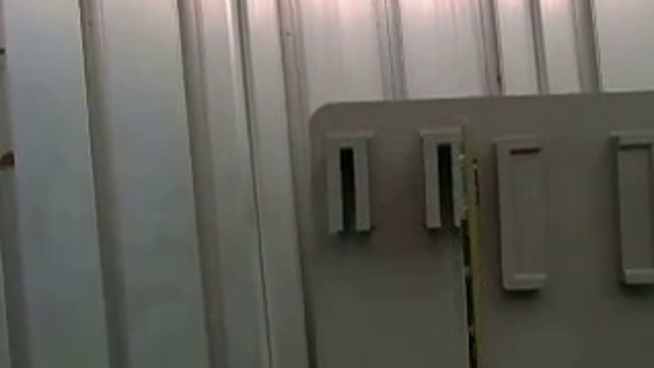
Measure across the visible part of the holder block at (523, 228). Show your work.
Actual size ≈ 5.8 cm
Opposite edges: (519, 138), (526, 290)
Apparent size = √((526 - 519)² + (290 - 138)²) = 152 px
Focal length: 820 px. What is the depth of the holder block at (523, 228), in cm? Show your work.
Distance from the camera = focal length × actual size / apparent size = 820 × 5.8 / 152 = 31.3 cm
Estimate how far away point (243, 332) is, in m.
0.327
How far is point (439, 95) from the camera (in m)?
0.332
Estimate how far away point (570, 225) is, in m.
0.323
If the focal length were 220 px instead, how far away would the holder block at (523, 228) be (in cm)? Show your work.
Distance from the camera = focal length × actual size / apparent size = 220 × 5.8 / 152 = 8.4 cm
